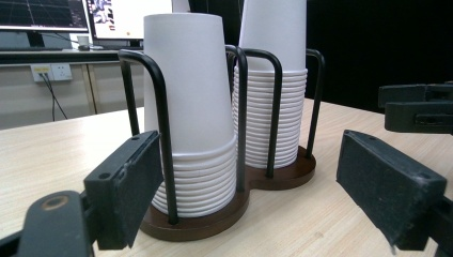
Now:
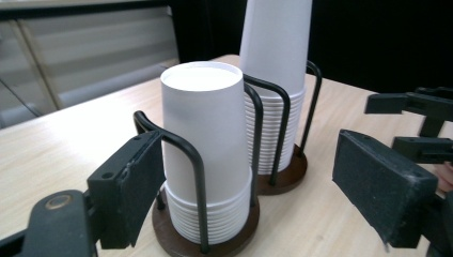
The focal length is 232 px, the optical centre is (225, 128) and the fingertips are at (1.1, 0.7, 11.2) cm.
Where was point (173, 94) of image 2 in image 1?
[150, 21]
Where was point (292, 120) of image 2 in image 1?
[291, 107]
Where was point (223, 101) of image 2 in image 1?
[195, 27]
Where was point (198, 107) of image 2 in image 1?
[170, 30]
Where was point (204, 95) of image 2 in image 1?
[176, 17]
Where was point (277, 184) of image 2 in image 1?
[275, 177]
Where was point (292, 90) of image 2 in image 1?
[289, 67]
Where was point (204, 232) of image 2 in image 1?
[171, 196]
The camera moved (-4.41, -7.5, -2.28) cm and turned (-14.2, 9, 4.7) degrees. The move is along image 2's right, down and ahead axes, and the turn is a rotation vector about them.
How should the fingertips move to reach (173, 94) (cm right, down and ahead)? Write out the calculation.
Match in image 1: (150, 21)
Lens distortion: small
With the camera's turn undone = (150, 21) rotated by (14.2, -9, -4.7) degrees = (76, -62)
Parallax in y = -62 - 94 = -156 px
Pixels from centre = -62 - 128 = -190 px
Depth = (focal length · move down - pixels from centre · move ahead) / parallax = (232 · (-7.5) - (-190) · (-2.28)) / (-156) = (-1740 - 433.2) / (-156) = -2173.2 / (-156) = 13.9 cm
Right of the camera = (x - centre x) · depth / focal length = (173 - 225) · 13.9 / 232 = -3.1 cm
Down from the camera = (y - centre y) · depth / focal length = (94 - 128) · 13.9 / 232 = -2.0 cm
From the fingertips = (right, down, depth) - fingertips = (-3.1, -2.0, 13.9) - (1.1, 0.7, 11.2) = (-4.2, -2.7, 2.7) cm
Between the fingers? no
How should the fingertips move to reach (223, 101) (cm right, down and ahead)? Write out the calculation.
Match in image 1: (195, 27)
Lens distortion: small
With the camera's turn undone = (195, 27) rotated by (14.2, -9, -4.7) degrees = (136, -52)
Parallax in y = -52 - 101 = -153 px
Pixels from centre = -52 - 128 = -180 px
Depth = (focal length · move down - pixels from centre · move ahead) / parallax = (232 · (-7.5) - (-180) · (-2.28)) / (-153) = (-1740 - 410.4) / (-153) = -2150.4 / (-153) = 14.1 cm
Right of the camera = (x - centre x) · depth / focal length = (223 - 225) · 14.1 / 232 = -0.1 cm
Down from the camera = (y - centre y) · depth / focal length = (101 - 128) · 14.1 / 232 = -1.6 cm
From the fingertips = (right, down, depth) - fingertips = (-0.1, -1.6, 14.1) - (1.1, 0.7, 11.2) = (-1.2, -2.3, 2.9) cm
Between the fingers? no
